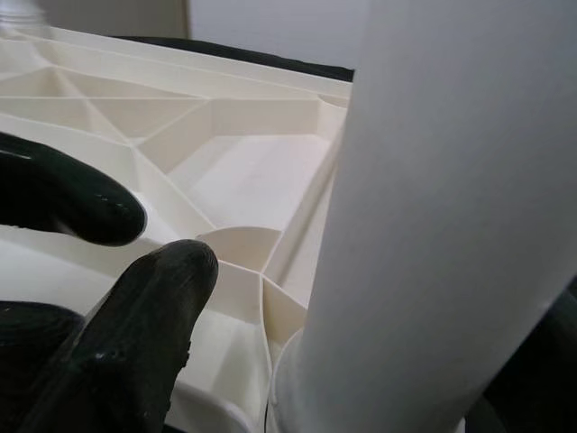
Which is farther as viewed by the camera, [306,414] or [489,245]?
[306,414]

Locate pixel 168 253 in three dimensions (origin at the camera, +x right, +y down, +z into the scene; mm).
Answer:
(-27, 9, 82)

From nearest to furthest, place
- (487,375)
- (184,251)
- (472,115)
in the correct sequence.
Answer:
(472,115) < (487,375) < (184,251)

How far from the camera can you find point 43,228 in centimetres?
10.2

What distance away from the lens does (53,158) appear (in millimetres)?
95

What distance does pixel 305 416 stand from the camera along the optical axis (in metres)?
0.075

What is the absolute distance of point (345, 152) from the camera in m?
0.056

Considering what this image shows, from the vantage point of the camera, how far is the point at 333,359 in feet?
0.209

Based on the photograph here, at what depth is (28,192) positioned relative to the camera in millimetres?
95

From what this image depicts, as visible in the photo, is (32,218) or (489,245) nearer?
(489,245)

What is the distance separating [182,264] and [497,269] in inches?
2.34

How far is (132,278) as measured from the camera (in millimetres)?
70

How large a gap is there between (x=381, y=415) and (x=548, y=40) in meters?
0.059

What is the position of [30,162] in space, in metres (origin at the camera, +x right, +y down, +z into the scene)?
(-0.065, -0.012, 0.092)

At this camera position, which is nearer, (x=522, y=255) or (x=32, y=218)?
(x=522, y=255)

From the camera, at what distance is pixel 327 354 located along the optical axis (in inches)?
2.54

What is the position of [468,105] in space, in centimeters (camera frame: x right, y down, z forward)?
(1.9, -1.1, 3.9)

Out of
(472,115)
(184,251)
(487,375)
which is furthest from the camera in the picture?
(184,251)

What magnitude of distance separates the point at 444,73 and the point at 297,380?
0.063 meters

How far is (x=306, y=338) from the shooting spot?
70 mm

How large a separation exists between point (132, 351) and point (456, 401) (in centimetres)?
5.5

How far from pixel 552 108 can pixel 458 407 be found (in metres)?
0.053
